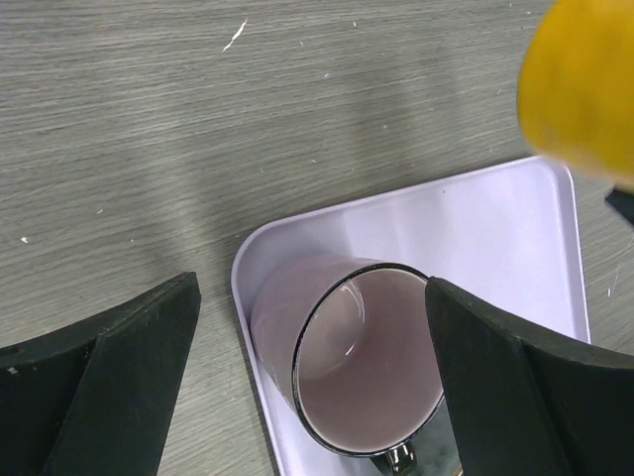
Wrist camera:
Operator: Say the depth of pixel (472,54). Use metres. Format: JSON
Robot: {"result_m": 0.302}
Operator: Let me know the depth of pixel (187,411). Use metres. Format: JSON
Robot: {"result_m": 0.229}
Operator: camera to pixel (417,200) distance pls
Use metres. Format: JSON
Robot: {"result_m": 0.286}
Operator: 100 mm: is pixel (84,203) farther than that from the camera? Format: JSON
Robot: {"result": true}
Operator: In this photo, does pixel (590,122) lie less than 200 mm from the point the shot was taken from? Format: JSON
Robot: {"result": true}
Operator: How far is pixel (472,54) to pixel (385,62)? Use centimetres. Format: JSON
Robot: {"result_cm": 8.3}
